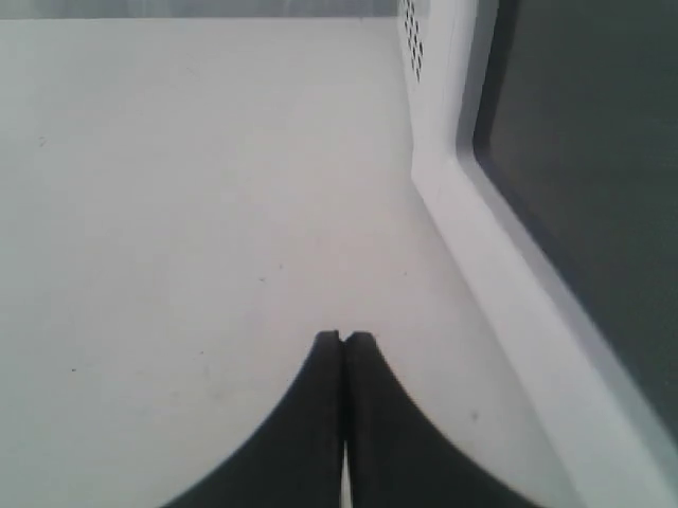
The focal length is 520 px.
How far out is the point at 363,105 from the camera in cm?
47.6

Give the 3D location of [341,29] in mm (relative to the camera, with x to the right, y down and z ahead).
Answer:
(5, -235, 610)

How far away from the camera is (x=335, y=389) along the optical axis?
90 millimetres

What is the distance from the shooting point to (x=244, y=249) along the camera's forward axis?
0.334 metres

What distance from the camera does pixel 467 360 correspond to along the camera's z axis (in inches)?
10.80

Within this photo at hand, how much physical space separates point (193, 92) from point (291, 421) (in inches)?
18.29

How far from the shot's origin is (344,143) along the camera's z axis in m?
0.430

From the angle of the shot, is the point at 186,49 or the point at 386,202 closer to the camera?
the point at 386,202

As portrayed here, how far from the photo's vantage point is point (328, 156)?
16.41 inches

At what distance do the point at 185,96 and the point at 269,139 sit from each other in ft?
0.367

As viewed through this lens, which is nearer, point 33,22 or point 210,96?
point 210,96

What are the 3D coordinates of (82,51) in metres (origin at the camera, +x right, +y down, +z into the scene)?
(-0.275, -0.194, 0.569)

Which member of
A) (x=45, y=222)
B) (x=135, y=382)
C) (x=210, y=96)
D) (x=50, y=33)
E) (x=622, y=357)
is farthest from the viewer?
(x=50, y=33)

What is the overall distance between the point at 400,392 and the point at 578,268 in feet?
0.539

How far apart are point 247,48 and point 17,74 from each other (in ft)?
0.755

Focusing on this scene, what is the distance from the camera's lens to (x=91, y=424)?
0.239 m

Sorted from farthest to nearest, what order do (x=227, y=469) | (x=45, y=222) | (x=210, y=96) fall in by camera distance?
(x=210, y=96), (x=45, y=222), (x=227, y=469)

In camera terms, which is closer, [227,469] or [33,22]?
[227,469]

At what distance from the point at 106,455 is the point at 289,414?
0.187 metres

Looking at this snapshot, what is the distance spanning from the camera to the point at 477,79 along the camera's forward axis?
286mm

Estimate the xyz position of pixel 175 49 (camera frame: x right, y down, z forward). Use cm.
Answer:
(-17.6, -19.7, 57.0)

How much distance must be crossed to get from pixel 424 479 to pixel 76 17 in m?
0.764

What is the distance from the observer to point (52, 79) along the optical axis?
20.43 inches
